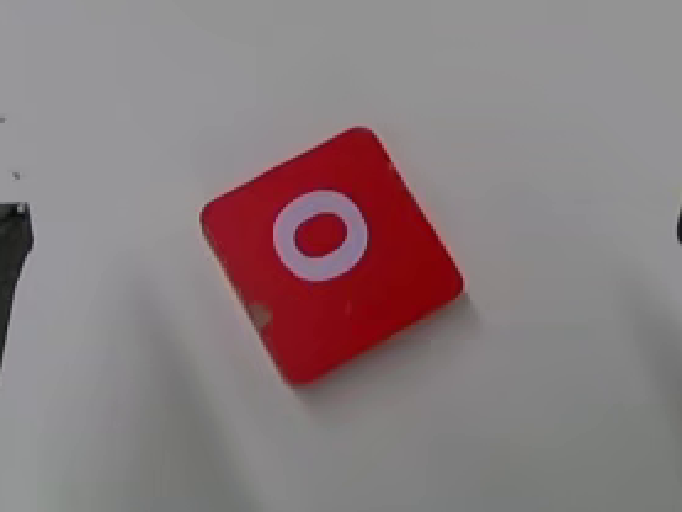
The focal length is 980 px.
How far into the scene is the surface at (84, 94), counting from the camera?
about 16.5 centimeters

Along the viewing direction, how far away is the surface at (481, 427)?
about 15.8 centimeters

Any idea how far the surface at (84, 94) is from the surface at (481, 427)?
about 8.6 centimeters

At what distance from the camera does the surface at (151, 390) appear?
about 15.5 centimeters

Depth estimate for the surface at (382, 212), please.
about 15.0 centimeters

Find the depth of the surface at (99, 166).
about 16.2 centimeters

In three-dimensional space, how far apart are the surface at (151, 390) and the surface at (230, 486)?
about 1.9 centimeters

